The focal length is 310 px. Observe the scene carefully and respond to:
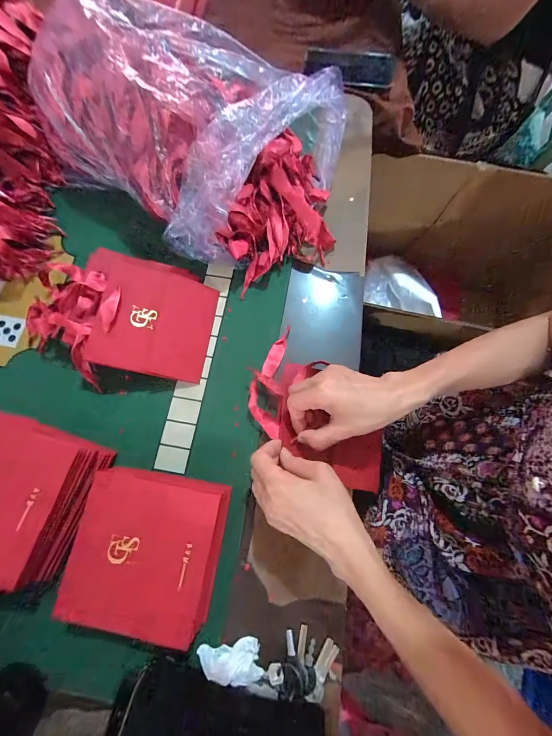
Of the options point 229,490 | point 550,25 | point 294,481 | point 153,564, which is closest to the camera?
point 294,481

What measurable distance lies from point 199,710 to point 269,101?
2.503 feet

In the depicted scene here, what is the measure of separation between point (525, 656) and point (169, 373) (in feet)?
1.680

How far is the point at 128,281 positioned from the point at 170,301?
56mm

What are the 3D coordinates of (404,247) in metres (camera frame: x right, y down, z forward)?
(0.343, -0.323, 0.821)

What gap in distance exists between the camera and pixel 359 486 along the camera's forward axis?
0.368 metres

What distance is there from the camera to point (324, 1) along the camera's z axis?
0.669 m

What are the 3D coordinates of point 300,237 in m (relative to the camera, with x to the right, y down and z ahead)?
(0.036, -0.194, 0.457)

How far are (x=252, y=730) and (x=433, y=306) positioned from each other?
0.836 m

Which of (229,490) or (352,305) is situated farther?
(352,305)

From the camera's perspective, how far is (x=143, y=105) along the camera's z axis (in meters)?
0.353

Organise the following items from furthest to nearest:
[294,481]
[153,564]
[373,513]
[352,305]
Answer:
[352,305]
[373,513]
[153,564]
[294,481]

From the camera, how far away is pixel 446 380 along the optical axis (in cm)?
33.3

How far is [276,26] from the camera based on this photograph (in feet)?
1.820

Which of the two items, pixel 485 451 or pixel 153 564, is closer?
pixel 153 564

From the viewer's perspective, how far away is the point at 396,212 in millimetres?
743

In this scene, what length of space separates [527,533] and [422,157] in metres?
0.674

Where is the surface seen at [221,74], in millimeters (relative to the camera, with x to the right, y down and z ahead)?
(-67, -362, 379)

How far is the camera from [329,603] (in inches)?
13.81

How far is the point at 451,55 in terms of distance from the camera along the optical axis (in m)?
0.617

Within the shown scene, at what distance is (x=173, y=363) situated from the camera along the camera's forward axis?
1.329 ft

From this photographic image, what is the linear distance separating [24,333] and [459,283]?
1.001 metres

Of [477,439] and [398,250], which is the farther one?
[398,250]
